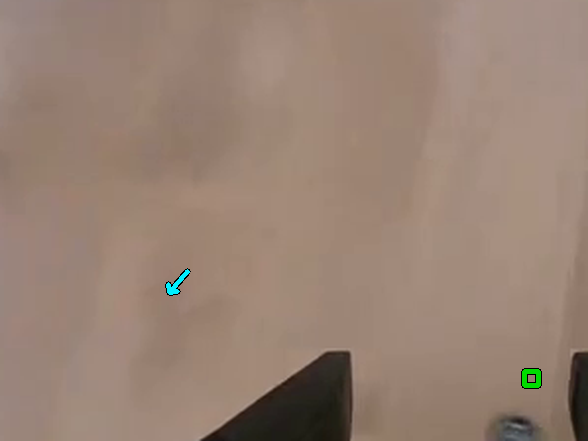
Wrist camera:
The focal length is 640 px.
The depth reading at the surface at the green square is 16.5 centimetres.
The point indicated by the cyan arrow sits 20.4 centimetres from the camera.
